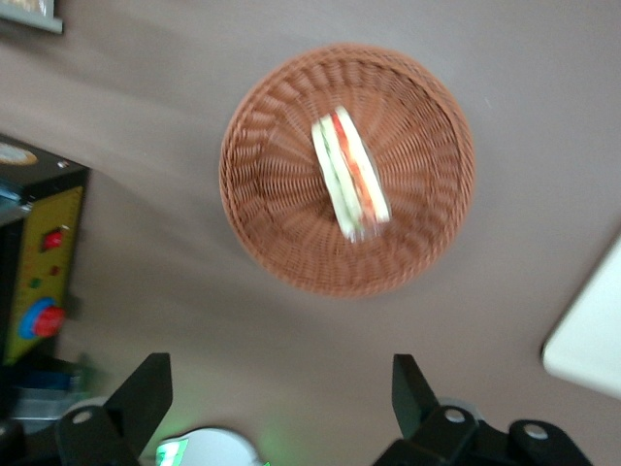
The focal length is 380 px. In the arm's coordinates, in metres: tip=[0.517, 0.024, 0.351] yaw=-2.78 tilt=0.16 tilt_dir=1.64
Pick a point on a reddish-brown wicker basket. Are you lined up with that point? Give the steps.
Reddish-brown wicker basket: pixel (410, 121)
Where the gripper would land: (314, 195)
Error right in the image ≈ 0.115 m
Error up in the image ≈ 0.090 m
Image right, in the arm's axes = (cos(yaw), sin(yaw)) = (cos(-2.78), sin(-2.78)) = (-0.935, -0.354)
Image up, in the arm's axes = (-sin(yaw), cos(yaw)) = (0.354, -0.935)
Move = error right · image right + error up · image up = 0.115 · (-0.935, -0.354) + 0.090 · (0.354, -0.935) = (-0.076, -0.125) m
Target = tip + move = (0.517, 0.024) + (-0.076, -0.125) = (0.441, -0.101) m
Distance to move = √((-0.076)² + (-0.125)²) = 0.146 m
Lined up (within 0.02 m)? 0.146 ≥ 0.02, so no
